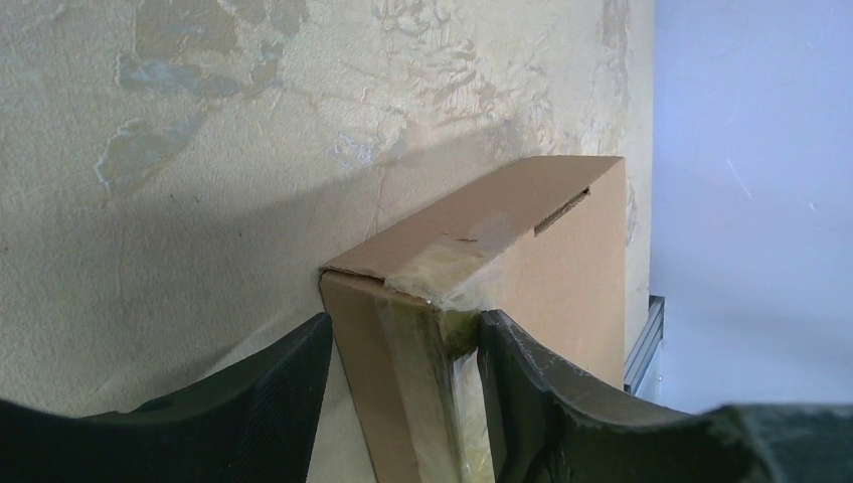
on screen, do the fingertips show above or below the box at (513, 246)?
Below.
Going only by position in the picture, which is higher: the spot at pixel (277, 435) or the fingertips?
The fingertips.
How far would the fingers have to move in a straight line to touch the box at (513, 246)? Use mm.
45 millimeters.
